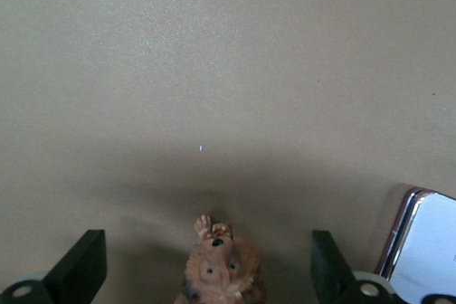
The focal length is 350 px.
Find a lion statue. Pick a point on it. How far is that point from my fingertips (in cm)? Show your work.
Where the fingertips would meet: at (209, 238), depth ~ 16.4 cm
Lion statue: at (215, 270), depth ~ 12.3 cm
Ahead = object depth - fingertip depth = 12.3 - 16.4 = -4.1 cm
Right of the fingertips ~ 0.5 cm
Down from the fingertips ~ -0.4 cm
Distance = sqrt(ahead**2 + right**2 + down**2) = sqrt((-4.1)**2 + 0.5**2 + (-0.4)**2) = 4.1 cm
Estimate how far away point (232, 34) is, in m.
0.192
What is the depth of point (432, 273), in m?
0.185
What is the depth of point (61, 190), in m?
0.190
